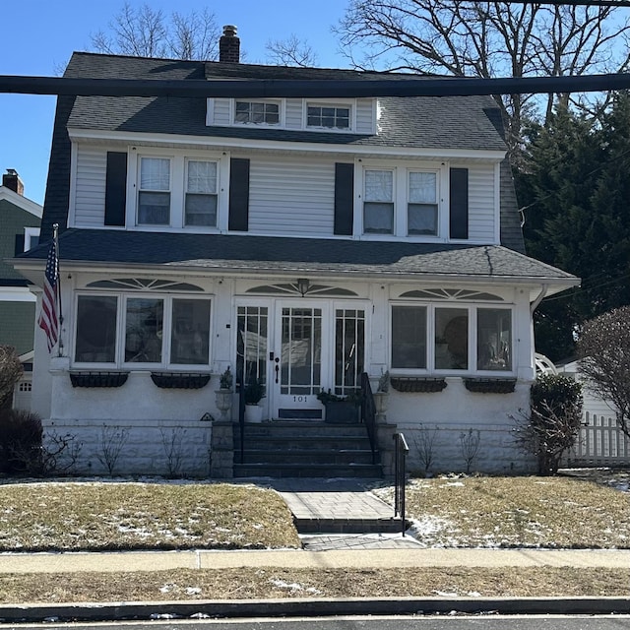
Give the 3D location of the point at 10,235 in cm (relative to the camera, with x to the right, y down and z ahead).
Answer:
(-1033, -269, 2764)

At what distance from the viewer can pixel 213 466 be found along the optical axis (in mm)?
13141

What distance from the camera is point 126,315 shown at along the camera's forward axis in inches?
580

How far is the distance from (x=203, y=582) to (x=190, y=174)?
10.5 metres

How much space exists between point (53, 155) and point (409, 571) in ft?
43.2

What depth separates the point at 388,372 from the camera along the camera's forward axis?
14984 mm

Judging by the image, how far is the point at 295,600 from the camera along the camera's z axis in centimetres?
686

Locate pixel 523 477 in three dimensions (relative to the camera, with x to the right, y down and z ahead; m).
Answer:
(3.51, 2.75, 13.76)

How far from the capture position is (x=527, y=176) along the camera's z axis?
2695 cm

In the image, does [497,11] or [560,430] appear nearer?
[560,430]

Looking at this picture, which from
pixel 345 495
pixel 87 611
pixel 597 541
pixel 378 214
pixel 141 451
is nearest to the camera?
pixel 87 611

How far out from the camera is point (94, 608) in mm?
6656

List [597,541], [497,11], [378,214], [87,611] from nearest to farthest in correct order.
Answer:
[87,611], [597,541], [378,214], [497,11]

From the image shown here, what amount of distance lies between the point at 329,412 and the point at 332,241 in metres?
3.69

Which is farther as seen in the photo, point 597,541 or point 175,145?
point 175,145

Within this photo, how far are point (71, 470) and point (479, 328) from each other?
7.80 meters

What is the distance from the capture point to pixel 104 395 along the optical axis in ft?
46.8

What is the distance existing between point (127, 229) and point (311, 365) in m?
4.53

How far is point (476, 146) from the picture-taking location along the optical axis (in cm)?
1692

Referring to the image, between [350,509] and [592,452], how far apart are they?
6.82 m

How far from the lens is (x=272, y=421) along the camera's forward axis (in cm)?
1472

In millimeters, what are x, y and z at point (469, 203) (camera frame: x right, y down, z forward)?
(3204, -2324, 16953)
